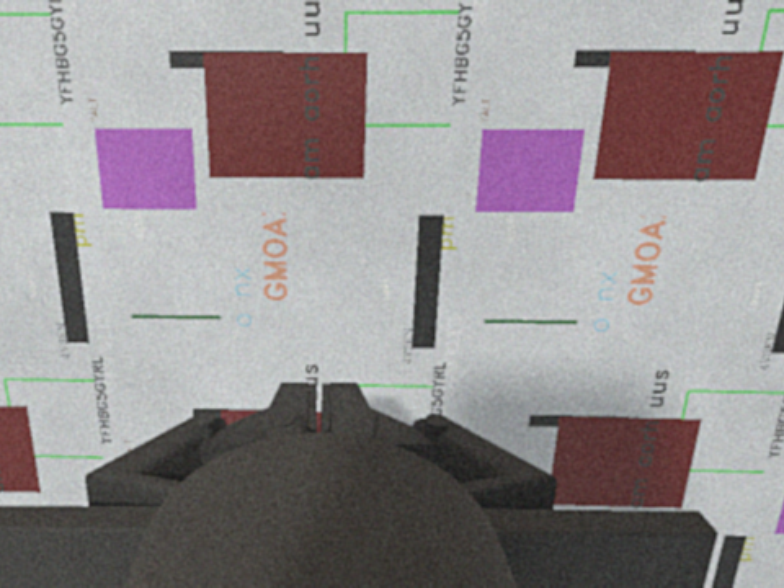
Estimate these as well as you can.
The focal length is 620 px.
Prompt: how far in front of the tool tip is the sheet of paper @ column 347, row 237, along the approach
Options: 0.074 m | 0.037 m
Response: 0.037 m

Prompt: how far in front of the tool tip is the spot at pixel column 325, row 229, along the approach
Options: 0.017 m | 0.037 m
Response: 0.037 m

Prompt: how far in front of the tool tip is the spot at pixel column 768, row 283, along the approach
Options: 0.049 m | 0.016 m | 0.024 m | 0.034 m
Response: 0.034 m

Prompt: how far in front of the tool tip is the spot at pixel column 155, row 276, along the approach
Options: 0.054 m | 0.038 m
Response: 0.038 m

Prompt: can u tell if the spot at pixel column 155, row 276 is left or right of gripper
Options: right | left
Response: left

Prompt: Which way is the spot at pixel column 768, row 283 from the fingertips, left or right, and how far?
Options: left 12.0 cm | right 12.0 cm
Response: right 12.0 cm

